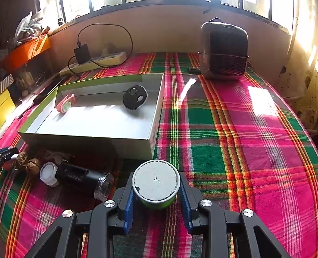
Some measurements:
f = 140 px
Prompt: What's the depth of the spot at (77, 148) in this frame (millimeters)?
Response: I'd estimate 149 millimeters.

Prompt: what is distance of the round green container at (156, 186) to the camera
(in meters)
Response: Approximately 0.092 meters.

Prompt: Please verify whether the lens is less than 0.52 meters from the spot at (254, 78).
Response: yes

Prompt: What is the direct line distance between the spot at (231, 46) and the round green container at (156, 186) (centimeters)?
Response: About 29.3 centimeters apart.

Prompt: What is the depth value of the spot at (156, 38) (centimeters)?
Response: I'd say 44.6 centimeters.

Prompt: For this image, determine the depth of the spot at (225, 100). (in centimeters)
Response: 23.0 centimeters or so.

